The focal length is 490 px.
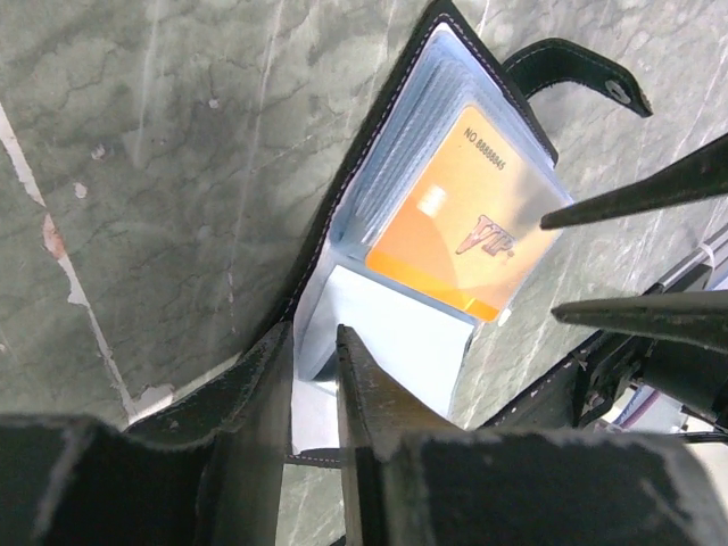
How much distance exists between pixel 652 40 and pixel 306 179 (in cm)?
20.3

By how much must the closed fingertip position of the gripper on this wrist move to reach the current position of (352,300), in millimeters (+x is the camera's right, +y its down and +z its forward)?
(11, -9, 9)

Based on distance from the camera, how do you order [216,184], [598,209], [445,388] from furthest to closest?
[445,388], [598,209], [216,184]

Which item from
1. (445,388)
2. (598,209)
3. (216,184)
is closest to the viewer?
(216,184)

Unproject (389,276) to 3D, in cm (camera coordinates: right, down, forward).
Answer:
(0.8, 0.1, 15.2)

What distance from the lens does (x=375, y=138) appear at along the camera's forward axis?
14.7 cm

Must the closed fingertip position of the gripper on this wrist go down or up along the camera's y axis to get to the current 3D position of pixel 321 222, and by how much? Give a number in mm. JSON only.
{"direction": "up", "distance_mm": 34}

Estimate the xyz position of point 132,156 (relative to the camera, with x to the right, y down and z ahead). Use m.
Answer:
(-0.052, -0.026, 0.107)

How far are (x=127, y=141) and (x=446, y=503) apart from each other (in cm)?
10.4

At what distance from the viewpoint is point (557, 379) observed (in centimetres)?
33.4

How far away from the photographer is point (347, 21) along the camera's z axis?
13.0cm

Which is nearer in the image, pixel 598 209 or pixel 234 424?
pixel 234 424

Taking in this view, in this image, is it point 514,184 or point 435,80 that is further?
point 514,184

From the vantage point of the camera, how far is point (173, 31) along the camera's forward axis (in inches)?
4.07

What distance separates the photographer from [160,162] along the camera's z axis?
112 millimetres

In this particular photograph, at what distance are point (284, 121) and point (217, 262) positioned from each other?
0.042 meters

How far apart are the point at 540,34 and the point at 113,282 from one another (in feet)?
0.559

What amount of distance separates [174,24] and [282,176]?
0.046 metres

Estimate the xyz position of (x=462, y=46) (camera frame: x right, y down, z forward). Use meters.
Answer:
(0.030, -0.070, 0.152)

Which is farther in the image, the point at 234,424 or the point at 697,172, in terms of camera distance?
the point at 697,172

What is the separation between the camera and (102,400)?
12.5cm

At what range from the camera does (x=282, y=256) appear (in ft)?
0.479

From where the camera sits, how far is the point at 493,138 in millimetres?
149

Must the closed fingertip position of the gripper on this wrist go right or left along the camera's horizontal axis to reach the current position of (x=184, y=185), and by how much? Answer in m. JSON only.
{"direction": "left", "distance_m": 0.029}

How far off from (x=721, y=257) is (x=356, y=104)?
1.629 feet

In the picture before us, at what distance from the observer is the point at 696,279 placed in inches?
17.14

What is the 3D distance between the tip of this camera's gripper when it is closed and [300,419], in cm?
3.4
